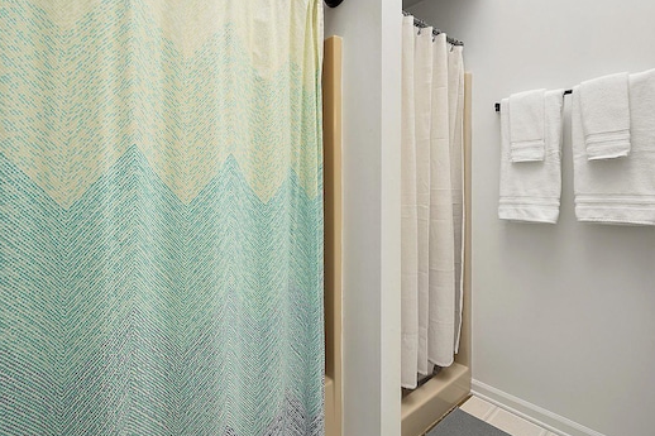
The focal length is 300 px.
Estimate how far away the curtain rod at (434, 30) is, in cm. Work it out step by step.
Edge pixels: (402, 14), (463, 46)
Real size ≈ 35.8 cm
Size in the image = √((463 − 402)² + (46 − 14)²) = 69 px
Distance = focal length × real size / size in the image = 300 × 35.8 / 69 = 155.7 cm
